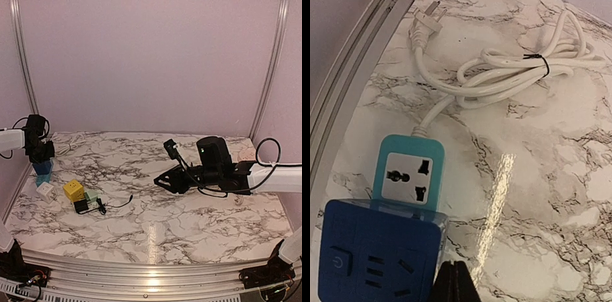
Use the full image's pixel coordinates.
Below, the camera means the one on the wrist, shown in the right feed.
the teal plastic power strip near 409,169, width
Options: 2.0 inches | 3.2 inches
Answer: 2.0 inches
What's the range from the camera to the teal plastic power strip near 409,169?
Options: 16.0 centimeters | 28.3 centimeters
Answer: 16.0 centimeters
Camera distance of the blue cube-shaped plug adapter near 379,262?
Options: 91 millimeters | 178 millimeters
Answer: 91 millimeters
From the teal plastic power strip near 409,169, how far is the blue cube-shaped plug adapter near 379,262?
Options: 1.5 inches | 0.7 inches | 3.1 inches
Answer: 3.1 inches
